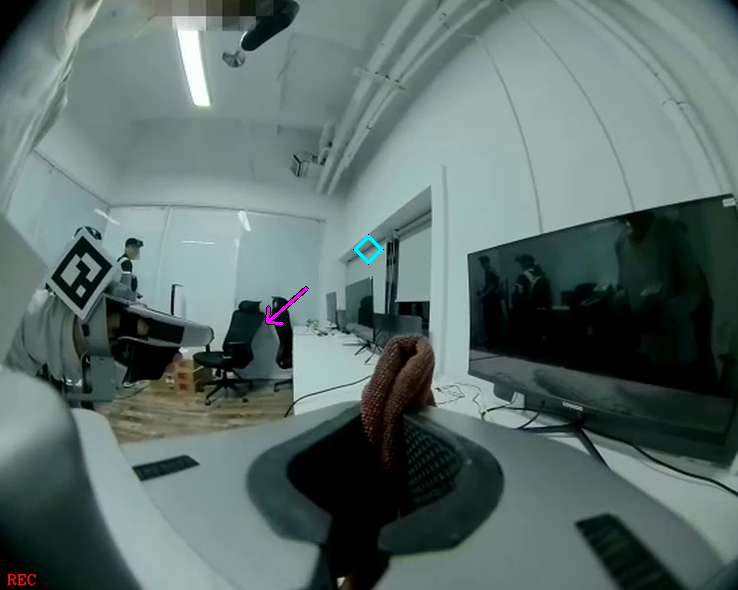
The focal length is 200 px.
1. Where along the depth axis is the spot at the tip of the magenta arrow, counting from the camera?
Approximately 257 cm
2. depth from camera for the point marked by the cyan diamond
Approximately 235 cm
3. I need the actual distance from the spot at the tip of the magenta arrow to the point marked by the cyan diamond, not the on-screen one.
Approximately 163 cm
